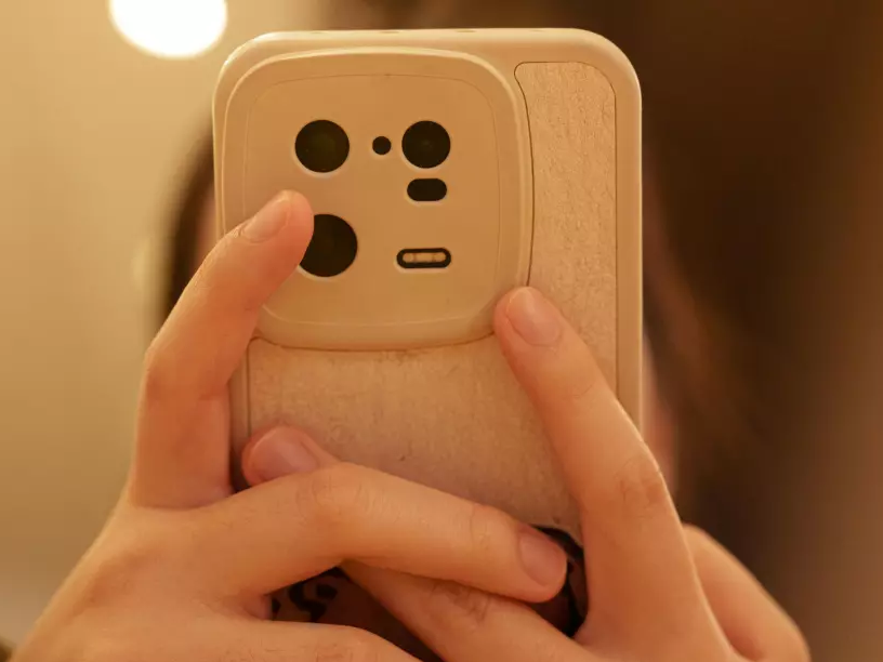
(1) What's the grasp width for the smartphone?
[a] 0.052 meters
[b] 0.078 meters
[c] 0.035 meters
Solution: b
(2) Depth reading at the smartphone?
[a] 0.080 meters
[b] 0.178 meters
[c] 0.119 meters
Solution: b
